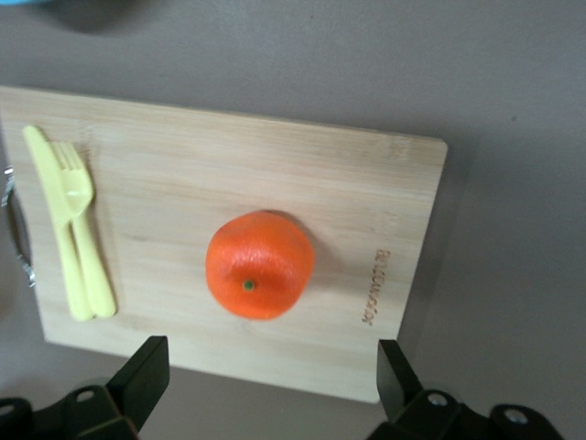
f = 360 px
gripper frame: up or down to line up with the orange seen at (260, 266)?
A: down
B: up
B
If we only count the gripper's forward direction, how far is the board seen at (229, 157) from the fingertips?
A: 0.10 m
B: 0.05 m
A
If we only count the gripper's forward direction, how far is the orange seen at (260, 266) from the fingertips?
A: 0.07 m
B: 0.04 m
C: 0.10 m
A
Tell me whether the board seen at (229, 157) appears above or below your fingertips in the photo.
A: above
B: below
A
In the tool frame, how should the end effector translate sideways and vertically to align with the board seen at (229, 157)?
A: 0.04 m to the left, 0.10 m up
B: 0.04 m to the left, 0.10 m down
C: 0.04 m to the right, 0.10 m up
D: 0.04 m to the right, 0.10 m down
A
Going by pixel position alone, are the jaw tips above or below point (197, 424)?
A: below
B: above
B
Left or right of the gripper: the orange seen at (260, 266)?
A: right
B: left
B
